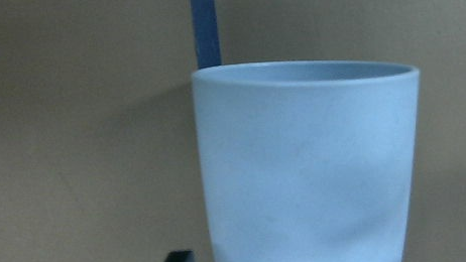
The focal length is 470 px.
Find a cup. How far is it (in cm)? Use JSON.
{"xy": [308, 141], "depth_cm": 14.3}
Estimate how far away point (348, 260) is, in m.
0.152
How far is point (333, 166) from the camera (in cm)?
14.5
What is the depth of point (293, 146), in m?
0.144
